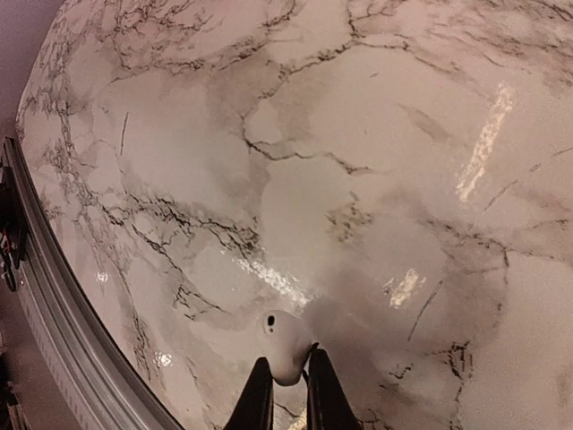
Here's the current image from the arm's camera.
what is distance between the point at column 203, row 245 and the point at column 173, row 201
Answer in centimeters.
About 3.0 centimeters apart.

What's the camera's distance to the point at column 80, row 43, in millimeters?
The camera is 244 millimeters from the point at column 80, row 43.

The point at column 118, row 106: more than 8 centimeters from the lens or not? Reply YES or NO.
YES.

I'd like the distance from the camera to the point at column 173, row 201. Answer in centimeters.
Close to 14.5 centimeters.

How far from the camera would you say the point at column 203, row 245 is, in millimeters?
Depth: 134 millimeters.

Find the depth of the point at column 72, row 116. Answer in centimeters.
The camera is 22.5 centimeters from the point at column 72, row 116.

